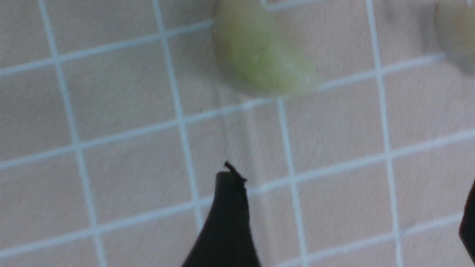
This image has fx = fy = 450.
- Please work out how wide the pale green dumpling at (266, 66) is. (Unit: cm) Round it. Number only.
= 4
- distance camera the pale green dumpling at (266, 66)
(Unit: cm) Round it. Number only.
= 21
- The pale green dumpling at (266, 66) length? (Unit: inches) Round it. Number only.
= 2
